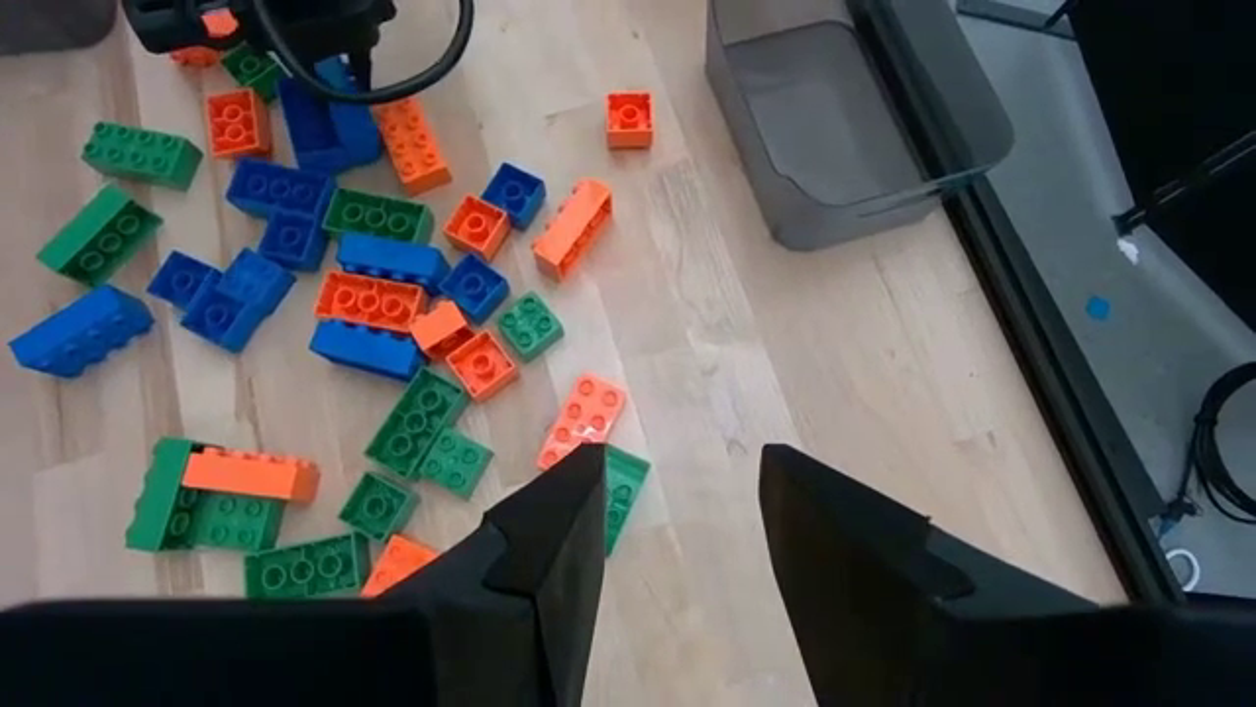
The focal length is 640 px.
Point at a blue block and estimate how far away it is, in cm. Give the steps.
Location: (71, 340)
Edge pixels: (65, 307), (98, 360)
Span in pixels = √((98 - 65)² + (360 - 307)²) = 62 px
Physical span ≈ 3.7 cm
Distance = focal length × physical span / span in pixels = 640 × 3.7 / 62 = 38.2 cm
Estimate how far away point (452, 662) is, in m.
0.037
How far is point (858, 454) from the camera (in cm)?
40.6
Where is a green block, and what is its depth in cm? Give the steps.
Location: (132, 154)
Edge pixels: (137, 179), (146, 131)
Span in pixels = √((146 - 137)² + (179 - 131)²) = 49 px
Physical span ≈ 3.5 cm
Distance = focal length × physical span / span in pixels = 640 × 3.5 / 49 = 45.7 cm
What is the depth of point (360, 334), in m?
0.389
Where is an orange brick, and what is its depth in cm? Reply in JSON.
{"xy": [232, 472], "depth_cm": 36.6}
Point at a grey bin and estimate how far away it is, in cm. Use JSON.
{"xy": [870, 126], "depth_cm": 46.9}
